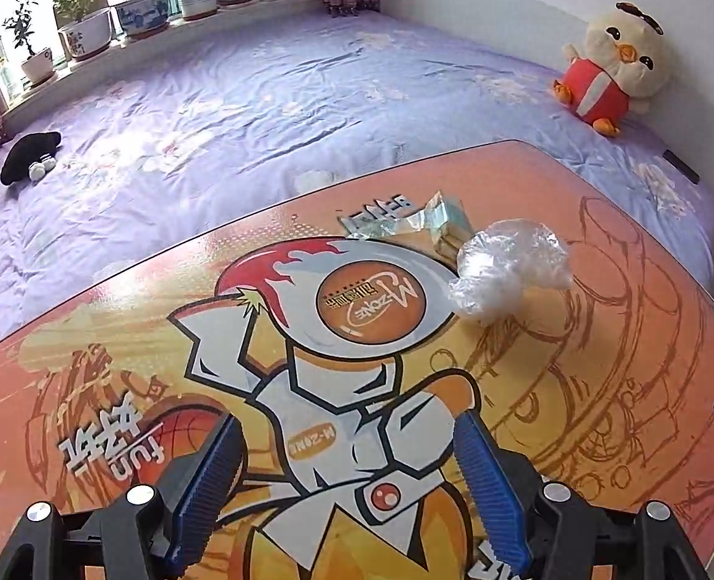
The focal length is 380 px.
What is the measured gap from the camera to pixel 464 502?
0.471 feet

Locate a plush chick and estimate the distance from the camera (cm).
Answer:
[615, 65], 79.6 cm

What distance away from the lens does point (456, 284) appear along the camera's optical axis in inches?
7.89

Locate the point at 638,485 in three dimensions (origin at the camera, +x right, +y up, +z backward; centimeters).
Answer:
(15.6, -10.2, -14.3)

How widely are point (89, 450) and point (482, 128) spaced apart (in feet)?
3.304

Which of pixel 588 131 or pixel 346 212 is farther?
pixel 588 131

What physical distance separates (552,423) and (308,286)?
0.516 feet

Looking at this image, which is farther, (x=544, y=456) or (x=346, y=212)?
(x=346, y=212)

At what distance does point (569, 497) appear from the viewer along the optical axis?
6.5 centimetres

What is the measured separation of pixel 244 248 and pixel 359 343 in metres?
0.104

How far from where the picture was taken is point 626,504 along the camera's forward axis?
137mm

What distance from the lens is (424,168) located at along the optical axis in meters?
0.315

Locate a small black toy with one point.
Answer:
[32,157]

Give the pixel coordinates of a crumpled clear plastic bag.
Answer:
[511,265]

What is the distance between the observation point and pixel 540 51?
1166 millimetres

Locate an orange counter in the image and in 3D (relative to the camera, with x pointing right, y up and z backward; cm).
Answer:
(628,384), at (16.8, -5.5, -18.4)

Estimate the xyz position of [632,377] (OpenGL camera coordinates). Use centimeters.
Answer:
(17.4, -5.1, -18.7)

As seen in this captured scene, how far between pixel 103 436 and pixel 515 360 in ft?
0.740

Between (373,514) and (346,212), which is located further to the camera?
(346,212)

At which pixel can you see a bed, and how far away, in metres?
[241, 120], 0.866 metres

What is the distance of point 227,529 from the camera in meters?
0.131

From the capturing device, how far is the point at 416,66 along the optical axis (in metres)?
1.148
